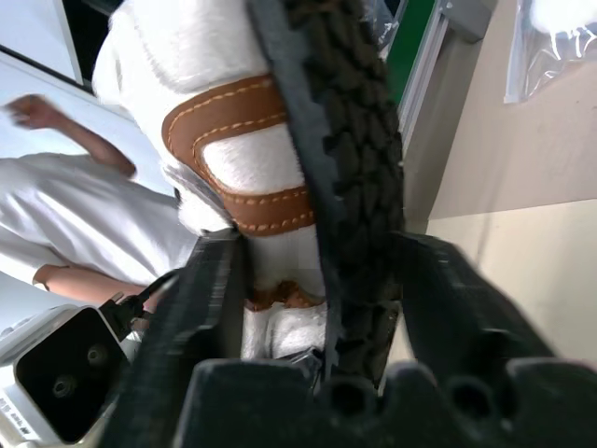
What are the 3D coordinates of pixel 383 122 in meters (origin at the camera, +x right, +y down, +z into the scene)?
(0.026, -0.029, 0.107)

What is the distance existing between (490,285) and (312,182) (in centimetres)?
4.3

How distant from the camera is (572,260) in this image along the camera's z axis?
232mm

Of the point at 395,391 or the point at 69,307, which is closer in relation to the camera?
the point at 395,391

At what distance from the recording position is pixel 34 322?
14.9 centimetres

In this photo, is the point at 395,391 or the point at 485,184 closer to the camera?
the point at 395,391

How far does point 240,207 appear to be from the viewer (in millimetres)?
88

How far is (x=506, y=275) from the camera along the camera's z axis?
271 mm

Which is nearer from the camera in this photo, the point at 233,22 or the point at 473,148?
the point at 233,22

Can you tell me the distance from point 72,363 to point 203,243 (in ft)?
0.326

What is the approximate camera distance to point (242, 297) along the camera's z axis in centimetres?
9.0

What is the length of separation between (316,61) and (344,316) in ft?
0.219

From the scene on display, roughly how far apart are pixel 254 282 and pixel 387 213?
4.3 centimetres

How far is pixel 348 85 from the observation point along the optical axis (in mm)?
88

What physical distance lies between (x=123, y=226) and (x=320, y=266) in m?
0.881

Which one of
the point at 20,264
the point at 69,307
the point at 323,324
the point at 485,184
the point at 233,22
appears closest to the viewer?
the point at 233,22

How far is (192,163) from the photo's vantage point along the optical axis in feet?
0.289

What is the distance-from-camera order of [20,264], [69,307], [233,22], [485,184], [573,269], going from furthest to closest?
1. [20,264]
2. [485,184]
3. [573,269]
4. [69,307]
5. [233,22]

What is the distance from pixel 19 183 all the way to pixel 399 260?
3.330ft

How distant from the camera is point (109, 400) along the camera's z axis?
0.500 ft

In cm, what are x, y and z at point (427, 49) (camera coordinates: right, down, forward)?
(14.4, -19.0, 39.6)

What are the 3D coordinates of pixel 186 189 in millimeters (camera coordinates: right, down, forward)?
(-28, -9, 96)

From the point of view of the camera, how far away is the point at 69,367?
0.466 feet
